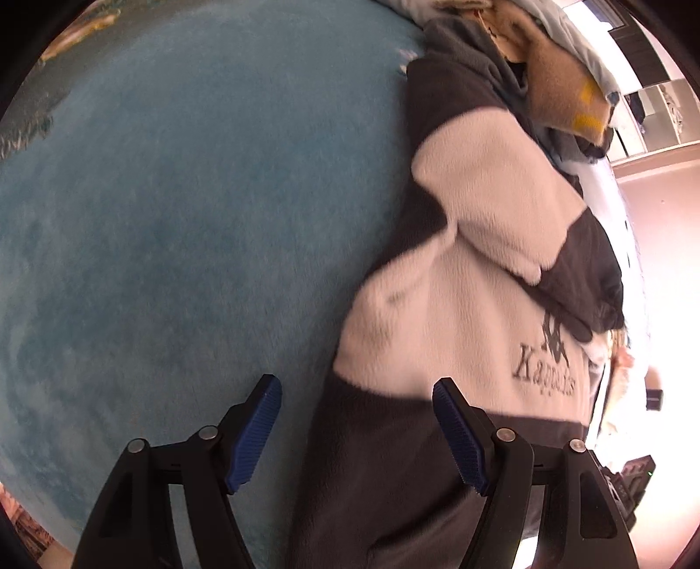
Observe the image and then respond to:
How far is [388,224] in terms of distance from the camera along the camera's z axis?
17.0 cm

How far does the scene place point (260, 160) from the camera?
0.447 feet

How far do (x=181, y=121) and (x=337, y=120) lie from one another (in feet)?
0.354

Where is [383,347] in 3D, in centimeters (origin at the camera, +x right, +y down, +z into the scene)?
(1.4, 2.1, 12.8)

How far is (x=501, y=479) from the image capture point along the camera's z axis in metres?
0.053

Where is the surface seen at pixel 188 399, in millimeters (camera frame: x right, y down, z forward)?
(-84, 49, 113)

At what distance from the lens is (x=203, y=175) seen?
4.79 inches

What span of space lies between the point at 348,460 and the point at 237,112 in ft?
0.703

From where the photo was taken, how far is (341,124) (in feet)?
0.530

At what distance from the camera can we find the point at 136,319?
104 millimetres

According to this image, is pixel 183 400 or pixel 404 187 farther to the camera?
pixel 404 187

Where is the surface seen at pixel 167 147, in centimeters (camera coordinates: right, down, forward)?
(-11.0, -9.2, 11.2)

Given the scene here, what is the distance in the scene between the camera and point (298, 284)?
14.2 cm

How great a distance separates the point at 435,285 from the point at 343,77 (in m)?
0.187

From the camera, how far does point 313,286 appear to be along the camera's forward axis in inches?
5.71

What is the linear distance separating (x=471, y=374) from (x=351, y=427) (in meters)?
0.086

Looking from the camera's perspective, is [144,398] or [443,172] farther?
[443,172]

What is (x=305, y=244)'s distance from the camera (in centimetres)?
14.5

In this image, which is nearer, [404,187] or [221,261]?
[221,261]

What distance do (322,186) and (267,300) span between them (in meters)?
0.076

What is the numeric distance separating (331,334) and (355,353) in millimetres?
24
